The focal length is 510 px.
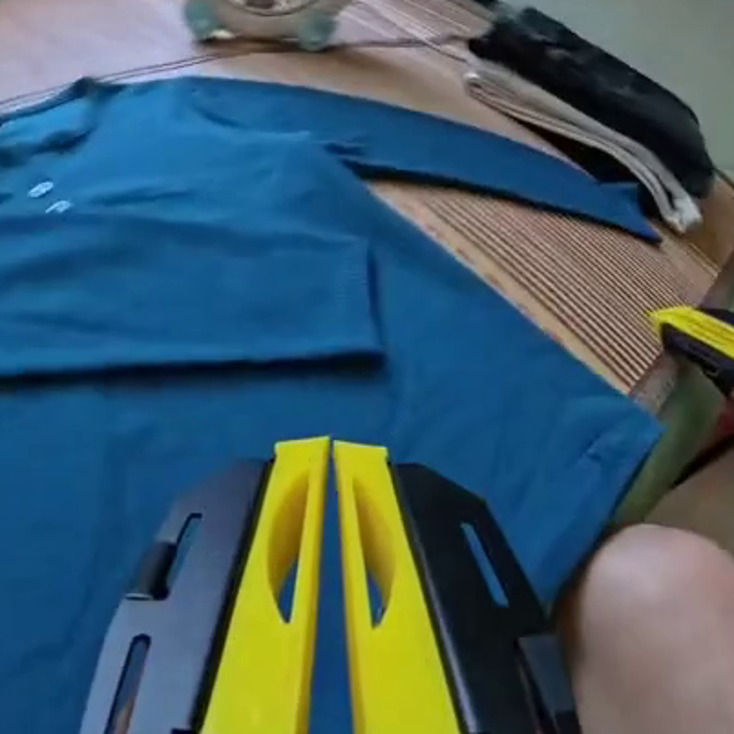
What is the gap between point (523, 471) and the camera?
0.380 metres

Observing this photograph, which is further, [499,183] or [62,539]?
[499,183]

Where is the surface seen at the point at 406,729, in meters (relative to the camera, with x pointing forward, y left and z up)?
(0.059, -0.006, -0.049)

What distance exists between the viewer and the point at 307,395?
36.8 centimetres

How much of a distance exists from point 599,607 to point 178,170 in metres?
0.538

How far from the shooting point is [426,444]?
1.219ft

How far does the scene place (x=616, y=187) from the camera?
0.723 m

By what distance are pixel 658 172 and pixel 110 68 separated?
2.684ft

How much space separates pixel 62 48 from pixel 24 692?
897 millimetres

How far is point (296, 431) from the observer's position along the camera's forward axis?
1.142 feet

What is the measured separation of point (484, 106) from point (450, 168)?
0.317m

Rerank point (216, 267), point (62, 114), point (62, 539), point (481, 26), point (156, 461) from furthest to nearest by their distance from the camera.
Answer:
point (481, 26), point (62, 114), point (216, 267), point (156, 461), point (62, 539)

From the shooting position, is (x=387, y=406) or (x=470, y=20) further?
(x=470, y=20)

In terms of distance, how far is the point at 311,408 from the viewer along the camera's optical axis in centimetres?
36.3

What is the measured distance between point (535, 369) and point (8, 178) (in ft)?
1.740

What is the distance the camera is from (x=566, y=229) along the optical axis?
609mm

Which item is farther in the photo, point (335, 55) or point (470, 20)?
point (470, 20)

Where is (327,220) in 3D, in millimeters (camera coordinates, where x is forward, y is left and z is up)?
(482, 35, 139)

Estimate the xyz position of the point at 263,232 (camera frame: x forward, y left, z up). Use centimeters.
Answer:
(45.1, 9.0, 12.1)

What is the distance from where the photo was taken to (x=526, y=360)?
1.454 feet

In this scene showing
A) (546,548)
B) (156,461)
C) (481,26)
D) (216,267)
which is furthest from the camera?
(481,26)

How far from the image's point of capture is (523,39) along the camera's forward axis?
2.330 ft

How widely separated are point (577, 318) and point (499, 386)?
0.150 m
